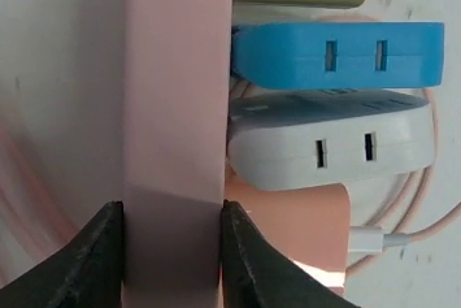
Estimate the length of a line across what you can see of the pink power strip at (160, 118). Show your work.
True size ≈ 2.5 cm
Endpoints: (123, 118), (224, 120)
Apparent size = √((224 - 123)² + (120 - 118)²) = 101 px
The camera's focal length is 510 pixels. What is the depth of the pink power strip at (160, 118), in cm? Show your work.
Distance from the camera = focal length · true size / apparent size = 510 · 2.5 / 101 = 12.6 cm
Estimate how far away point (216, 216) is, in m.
0.131
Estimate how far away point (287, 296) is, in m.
0.081
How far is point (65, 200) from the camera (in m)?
0.174
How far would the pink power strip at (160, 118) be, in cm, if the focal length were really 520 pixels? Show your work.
Distance from the camera = focal length · true size / apparent size = 520 · 2.5 / 101 = 12.9 cm
